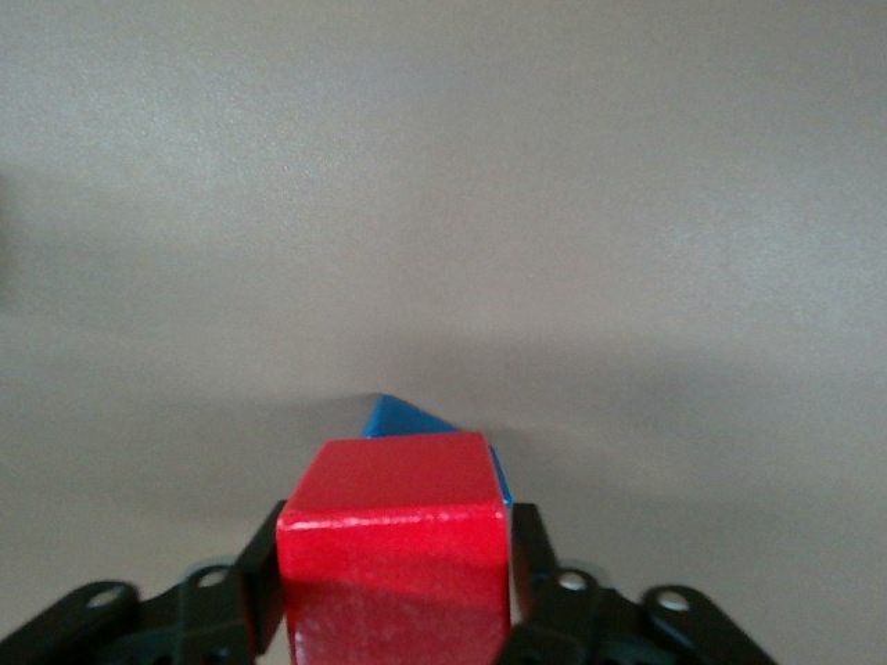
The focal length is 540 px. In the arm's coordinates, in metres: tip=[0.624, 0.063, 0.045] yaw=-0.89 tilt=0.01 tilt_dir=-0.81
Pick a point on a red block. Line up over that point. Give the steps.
Red block: pixel (392, 527)
Where the gripper would land: (411, 529)
Error right in the image ≈ -0.001 m
Error up in the image ≈ 0.020 m
Image right, in the arm's axes = (cos(yaw), sin(yaw)) = (cos(-0.89), sin(-0.89)) = (0.629, -0.777)
Image up, in the arm's axes = (-sin(yaw), cos(yaw)) = (0.777, 0.629)
Move = error right * image right + error up * image up = -0.001 * (0.629, -0.777) + 0.020 * (0.777, 0.629) = (0.015, 0.013) m
Target = tip + move = (0.624, 0.063) + (0.015, 0.013) = (0.639, 0.076) m
Distance to move = sqrt(0.015^2 + 0.013^2) = 0.01985 m
Lined up before the move (within 0.02 m)? 0.01985 < 0.02, so yes
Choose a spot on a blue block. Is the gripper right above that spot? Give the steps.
Blue block: pixel (395, 416)
Where the gripper would land: (411, 529)
Error right in the image ≈ -0.007 m
Error up in the image ≈ 0.025 m
Image right, in the arm's axes = (cos(yaw), sin(yaw)) = (cos(-0.89), sin(-0.89)) = (0.629, -0.777)
Image up, in the arm's axes = (-sin(yaw), cos(yaw)) = (0.777, 0.629)
Move = error right * image right + error up * image up = -0.007 * (0.629, -0.777) + 0.025 * (0.777, 0.629) = (0.015, 0.021) m
Target = tip + move = (0.624, 0.063) + (0.015, 0.021) = (0.639, 0.084) m
Distance to move = sqrt(0.015^2 + 0.021^2) = 0.026 m
Lined up (within 0.02 m)? 0.026 >= 0.02, so no
